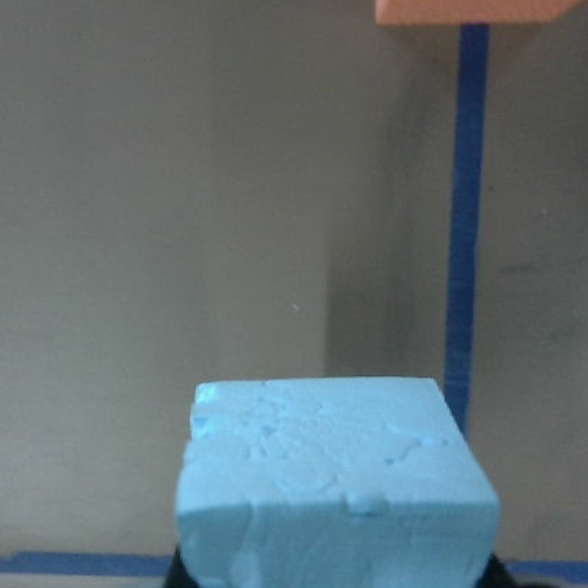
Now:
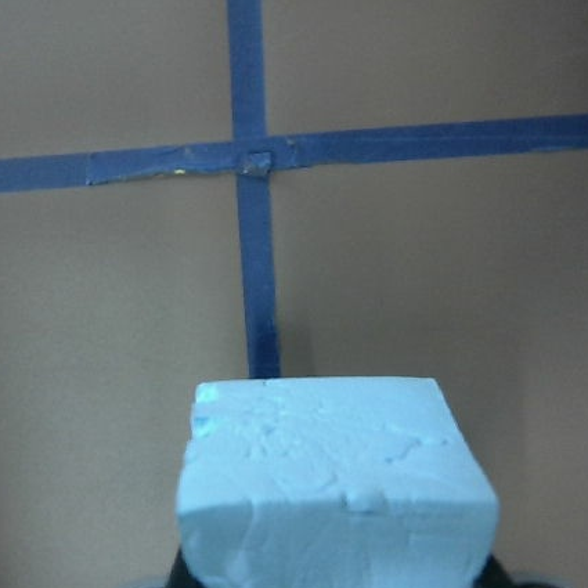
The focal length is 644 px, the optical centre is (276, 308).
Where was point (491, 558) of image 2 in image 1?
on the gripper
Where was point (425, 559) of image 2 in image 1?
moved
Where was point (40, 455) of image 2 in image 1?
out of view
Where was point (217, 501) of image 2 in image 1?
moved
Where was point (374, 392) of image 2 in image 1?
moved
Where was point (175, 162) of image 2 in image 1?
out of view
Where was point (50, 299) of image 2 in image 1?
out of view
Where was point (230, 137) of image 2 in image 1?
out of view
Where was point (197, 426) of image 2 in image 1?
moved
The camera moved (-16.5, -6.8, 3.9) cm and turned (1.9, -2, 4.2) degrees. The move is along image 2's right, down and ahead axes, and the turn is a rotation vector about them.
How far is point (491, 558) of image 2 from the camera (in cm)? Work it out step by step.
In image 1: it moves with the camera, so can't triangulate
Depth ≈ 12.5 cm
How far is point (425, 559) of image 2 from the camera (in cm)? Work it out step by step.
In image 1: it moved, so can't triangulate
Depth ≈ 11.8 cm
